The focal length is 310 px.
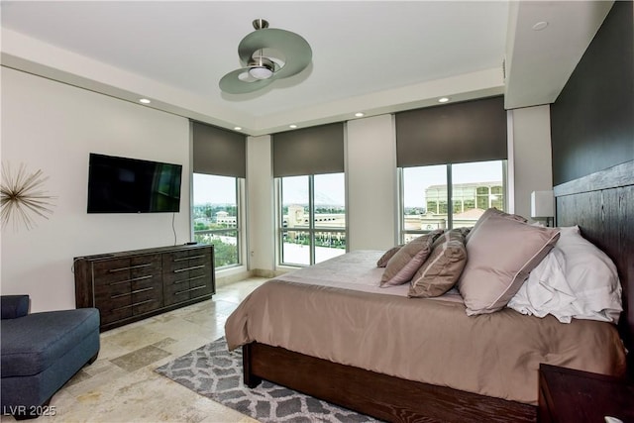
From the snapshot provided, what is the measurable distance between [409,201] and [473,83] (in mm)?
1753

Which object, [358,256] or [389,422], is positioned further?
[358,256]

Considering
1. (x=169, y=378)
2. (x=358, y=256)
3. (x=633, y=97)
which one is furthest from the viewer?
(x=358, y=256)

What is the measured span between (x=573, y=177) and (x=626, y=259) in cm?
159

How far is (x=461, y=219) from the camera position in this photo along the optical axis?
4293 mm

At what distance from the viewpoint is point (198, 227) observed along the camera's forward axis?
497cm

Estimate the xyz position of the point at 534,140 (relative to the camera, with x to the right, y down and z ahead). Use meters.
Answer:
(2.68, -0.88, 3.77)

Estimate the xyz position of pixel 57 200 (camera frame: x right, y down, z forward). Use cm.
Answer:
(-284, -12, 335)

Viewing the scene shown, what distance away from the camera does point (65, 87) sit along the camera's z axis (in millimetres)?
3396

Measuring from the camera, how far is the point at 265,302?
86.0 inches

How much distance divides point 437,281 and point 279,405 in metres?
1.34

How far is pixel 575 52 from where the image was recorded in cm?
233

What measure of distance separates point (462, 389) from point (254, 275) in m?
4.88

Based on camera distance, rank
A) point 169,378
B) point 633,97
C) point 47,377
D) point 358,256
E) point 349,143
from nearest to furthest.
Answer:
1. point 633,97
2. point 47,377
3. point 169,378
4. point 358,256
5. point 349,143

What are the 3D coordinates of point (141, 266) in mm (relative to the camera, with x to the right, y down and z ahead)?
(-2128, 671, 3707)

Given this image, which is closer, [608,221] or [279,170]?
[608,221]

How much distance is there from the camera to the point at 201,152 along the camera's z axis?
16.1 ft

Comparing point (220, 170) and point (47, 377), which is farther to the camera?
point (220, 170)

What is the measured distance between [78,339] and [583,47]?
4346 millimetres

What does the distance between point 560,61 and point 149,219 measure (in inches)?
189

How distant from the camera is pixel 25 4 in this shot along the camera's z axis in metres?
2.39

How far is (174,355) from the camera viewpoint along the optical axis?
2.81 m

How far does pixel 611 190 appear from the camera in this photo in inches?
66.6
